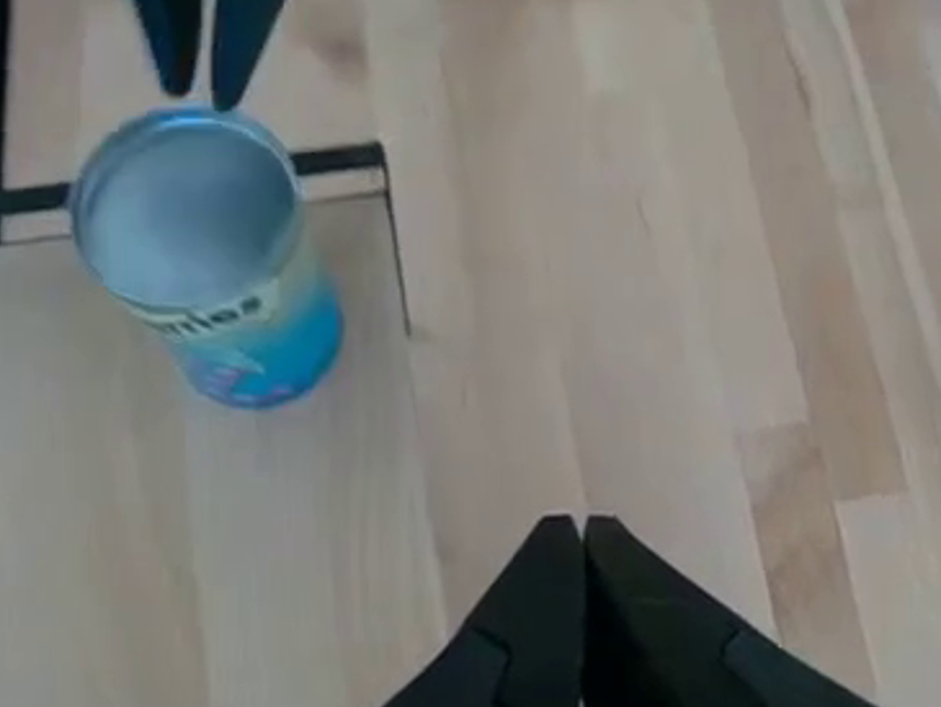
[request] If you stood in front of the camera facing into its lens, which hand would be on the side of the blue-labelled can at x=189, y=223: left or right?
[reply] right
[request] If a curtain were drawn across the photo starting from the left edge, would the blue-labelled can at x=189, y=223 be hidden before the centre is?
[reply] yes
